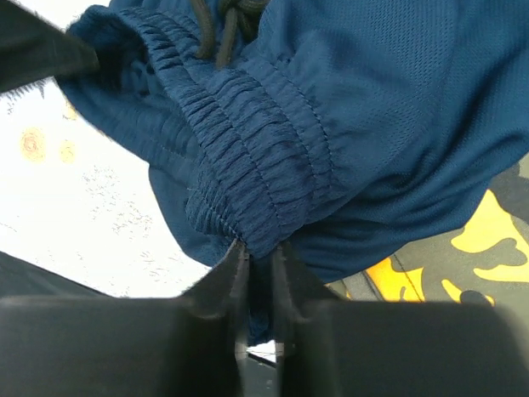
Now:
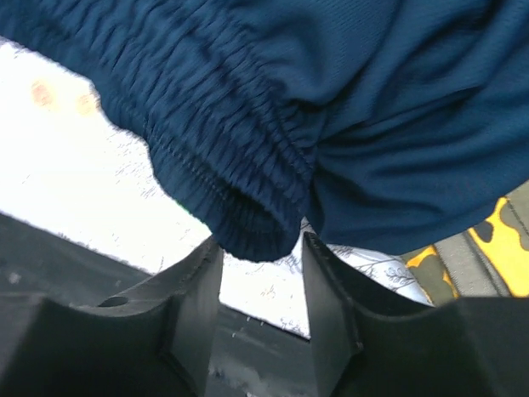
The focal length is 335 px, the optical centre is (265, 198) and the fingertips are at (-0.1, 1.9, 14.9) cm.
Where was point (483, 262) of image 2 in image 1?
[371, 285]
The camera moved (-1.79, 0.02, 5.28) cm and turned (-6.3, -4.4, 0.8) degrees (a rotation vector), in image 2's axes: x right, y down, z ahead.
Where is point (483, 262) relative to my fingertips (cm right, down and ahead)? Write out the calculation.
Match in image 1: (371, 285)
Lens distortion: small
Corrected for the turn = (371, 285) rotated by (6.3, 4.4, -0.8) degrees = (398, 247)
Shift in x = 398 - 483 = -85 px
Pixels from centre = 398 - 265 = 133 px
Depth = (focal length * move right - pixels from centre * move ahead) / shift = (335 * (-1.79) - 133 * 5.28) / (-85) = (-599.65 - 702.24) / (-85) = -1301.89 / (-85) = 15.3 cm
Right of the camera ~ 10.1 cm
Down from the camera ~ 3.0 cm
Offset = (right, down, depth) - fingertips = (10.1, 3.0, 15.3) - (-0.1, 1.9, 14.9) = (10.2, 1.1, 0.4) cm
Between the fingers? no
